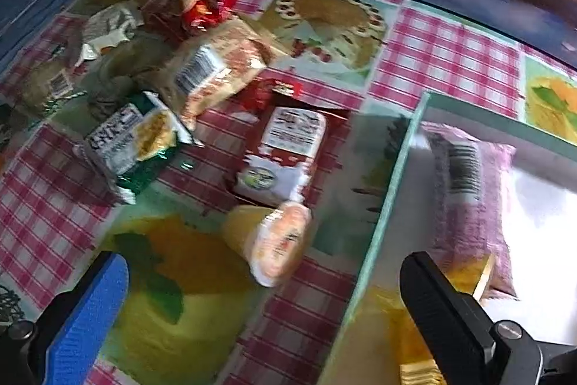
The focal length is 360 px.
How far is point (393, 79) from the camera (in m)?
0.261
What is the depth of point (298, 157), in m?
0.211
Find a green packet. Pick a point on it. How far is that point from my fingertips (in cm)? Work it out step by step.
Where the fingertips would meet: at (260, 249), depth ≈ 13.1 cm
Green packet: at (130, 148), depth ≈ 22.7 cm
Forward = object depth − fingertip depth = 22.7 − 13.1 = 9.6 cm
Right of the fingertips ≈ -8.6 cm
Down from the fingertips ≈ -3.9 cm
Distance = √(forward² + right² + down²) = √(9.6² + (-8.6)² + (-3.9)²) = 13.5 cm
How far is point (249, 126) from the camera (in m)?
0.255
